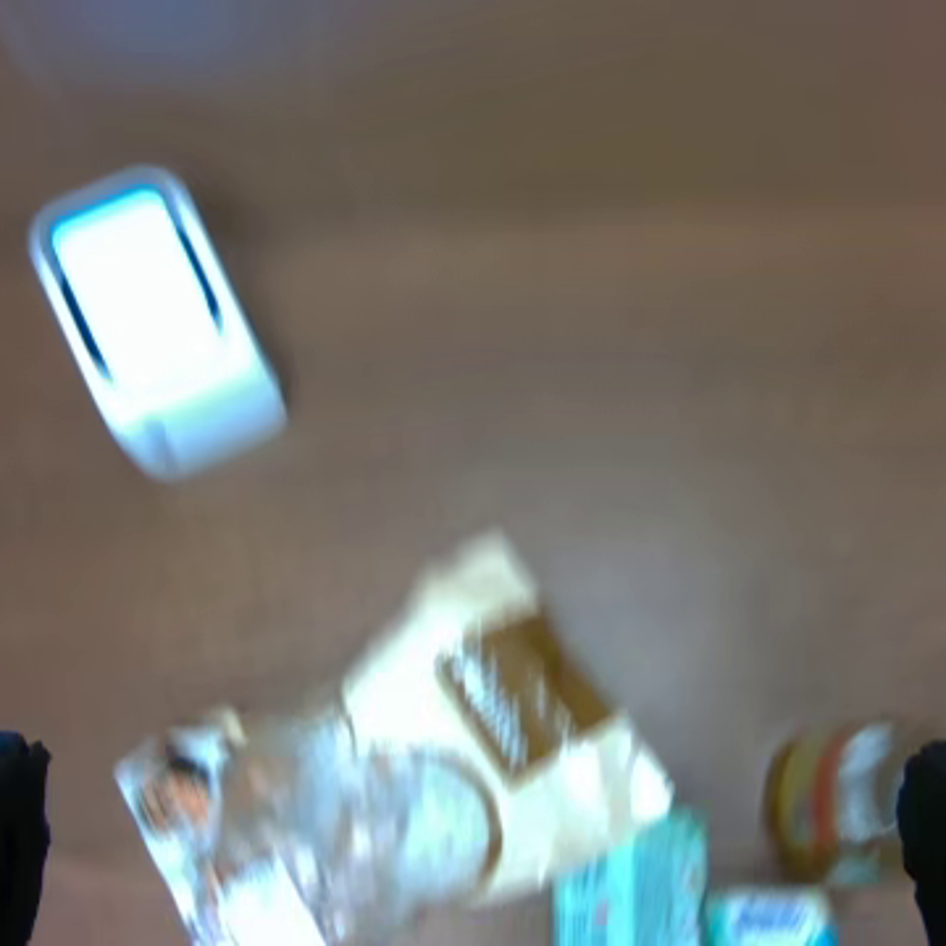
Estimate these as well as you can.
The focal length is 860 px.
Operator: Could you estimate how far the brown label is from the camera, in inches?
Robot: Roughly 15.8 inches.
Operator: Which way should I jog the tool to line it up with the brown label, left or right?
Robot: Easy: right.
